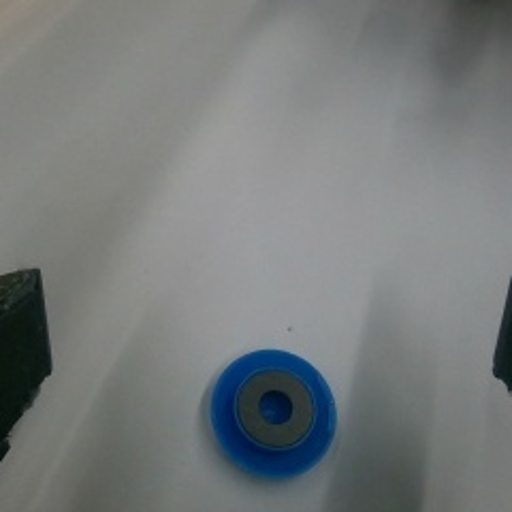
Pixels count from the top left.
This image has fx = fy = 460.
Q: I'd like to know the width of the blue round washer.
A: 29 millimeters
Q: I need the width of the blue disc.
A: 29 millimeters
